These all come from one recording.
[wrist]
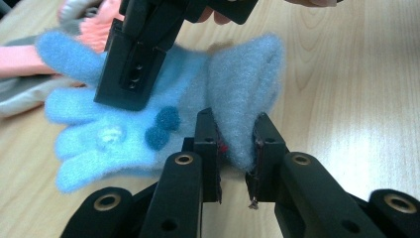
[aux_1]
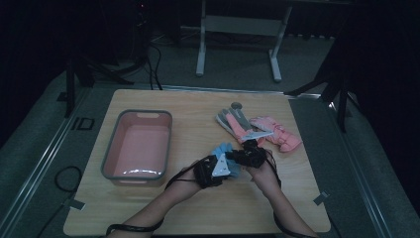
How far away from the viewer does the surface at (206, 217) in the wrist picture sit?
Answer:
0.151 m.
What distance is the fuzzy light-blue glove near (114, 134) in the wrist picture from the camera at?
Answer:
0.097 m.
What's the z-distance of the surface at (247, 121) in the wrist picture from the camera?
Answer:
0.087 m.
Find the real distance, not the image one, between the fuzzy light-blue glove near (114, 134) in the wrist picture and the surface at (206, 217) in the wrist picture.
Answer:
0.091 m.
